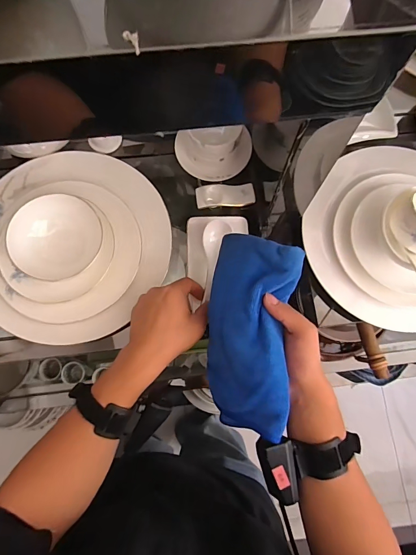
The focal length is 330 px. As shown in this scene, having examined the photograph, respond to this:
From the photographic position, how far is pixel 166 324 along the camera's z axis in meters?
0.37

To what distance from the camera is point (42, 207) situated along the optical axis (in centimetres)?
42.4

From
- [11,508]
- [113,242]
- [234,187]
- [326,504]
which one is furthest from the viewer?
[234,187]

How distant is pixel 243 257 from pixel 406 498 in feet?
5.07

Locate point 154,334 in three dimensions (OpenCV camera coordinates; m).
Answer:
(-0.060, 0.063, 0.372)

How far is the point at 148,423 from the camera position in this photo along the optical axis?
0.39 m

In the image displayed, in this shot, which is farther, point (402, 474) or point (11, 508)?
point (402, 474)

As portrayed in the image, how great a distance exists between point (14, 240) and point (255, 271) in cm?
29.0

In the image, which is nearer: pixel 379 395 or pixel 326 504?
pixel 326 504

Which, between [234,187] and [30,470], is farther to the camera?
[234,187]

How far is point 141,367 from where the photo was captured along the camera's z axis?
366 millimetres

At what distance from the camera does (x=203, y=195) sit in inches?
18.79

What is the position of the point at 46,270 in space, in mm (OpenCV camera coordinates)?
(-200, -9, 413)

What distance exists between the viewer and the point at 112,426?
0.35 meters

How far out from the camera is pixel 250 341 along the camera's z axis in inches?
13.36

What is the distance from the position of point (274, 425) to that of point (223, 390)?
6.4 centimetres

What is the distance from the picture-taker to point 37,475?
0.34 metres

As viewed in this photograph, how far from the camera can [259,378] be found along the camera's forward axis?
331 mm

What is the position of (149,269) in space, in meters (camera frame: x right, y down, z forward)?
(-0.080, -0.010, 0.456)

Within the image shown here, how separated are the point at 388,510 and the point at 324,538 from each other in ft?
4.79

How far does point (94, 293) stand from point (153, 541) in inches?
10.74

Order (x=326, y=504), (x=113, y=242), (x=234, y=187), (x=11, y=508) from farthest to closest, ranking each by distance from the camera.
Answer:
(x=234, y=187)
(x=113, y=242)
(x=326, y=504)
(x=11, y=508)

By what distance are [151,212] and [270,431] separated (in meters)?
0.31
